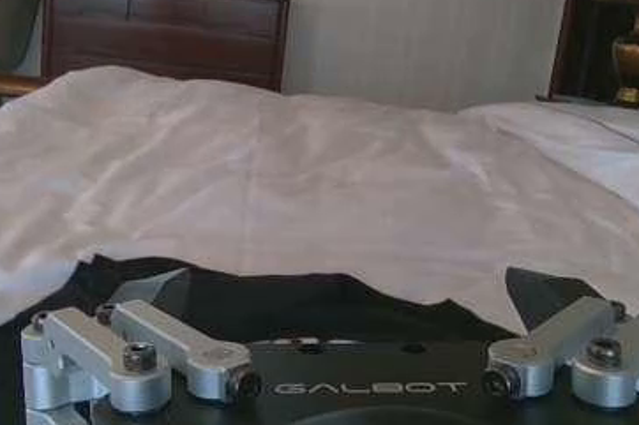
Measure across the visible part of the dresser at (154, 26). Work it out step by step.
Real size ≈ 111.6 cm
Edges: (44, 20), (284, 34)
Size in the image = √((284 - 44)² + (34 - 20)²) = 240 px
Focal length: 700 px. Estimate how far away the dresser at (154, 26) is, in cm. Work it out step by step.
Depth = focal length × real size / size in the image = 700 × 111.6 / 240 = 325.5 cm
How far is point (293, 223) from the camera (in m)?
0.836
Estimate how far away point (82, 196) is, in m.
0.855
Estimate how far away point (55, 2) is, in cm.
320.5
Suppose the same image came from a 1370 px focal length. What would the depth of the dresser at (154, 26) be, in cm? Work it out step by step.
Depth = focal length × real size / size in the image = 1370 × 111.6 / 240 = 637.0 cm
